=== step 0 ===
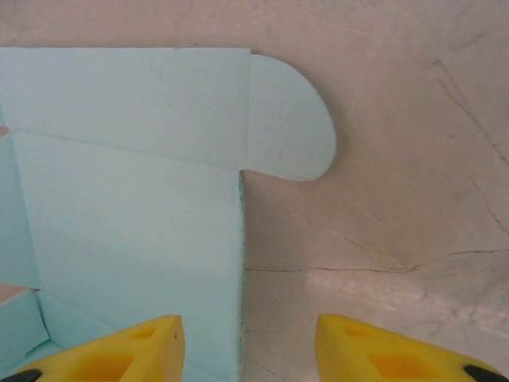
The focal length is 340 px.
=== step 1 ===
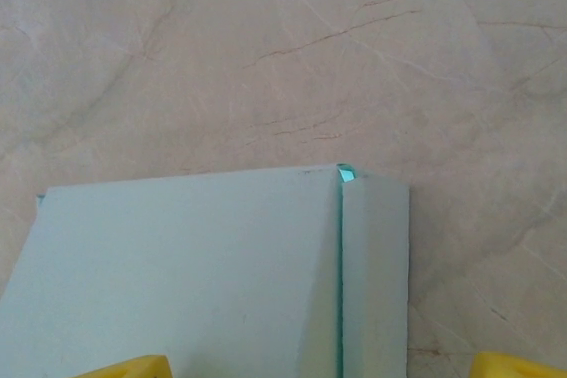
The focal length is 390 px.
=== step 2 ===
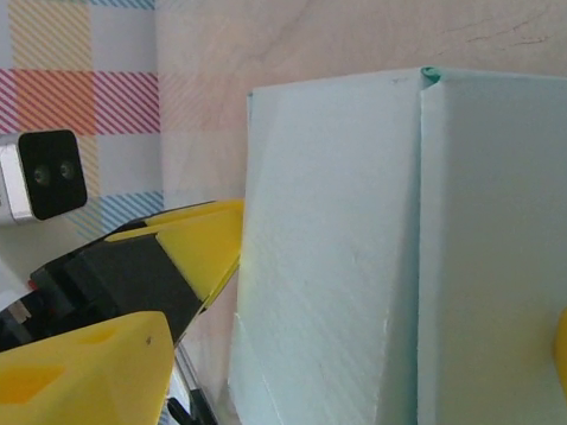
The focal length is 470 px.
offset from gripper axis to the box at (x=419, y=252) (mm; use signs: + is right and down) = [10, -22]
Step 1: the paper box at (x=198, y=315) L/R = left
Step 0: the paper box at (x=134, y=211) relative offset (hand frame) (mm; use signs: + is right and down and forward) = [-51, -1, 69]
